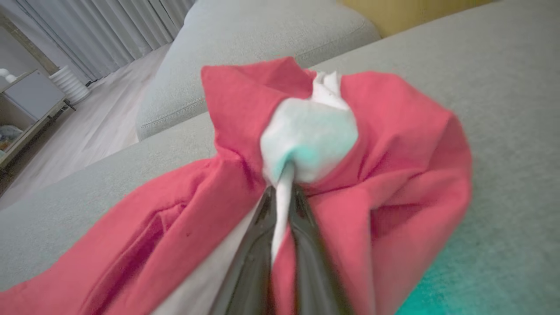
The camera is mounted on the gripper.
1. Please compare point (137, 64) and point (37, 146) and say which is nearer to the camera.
Point (37, 146)
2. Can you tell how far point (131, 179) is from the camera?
21.2 cm
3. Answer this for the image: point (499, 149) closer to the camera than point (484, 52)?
Yep
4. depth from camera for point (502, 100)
13.1 cm
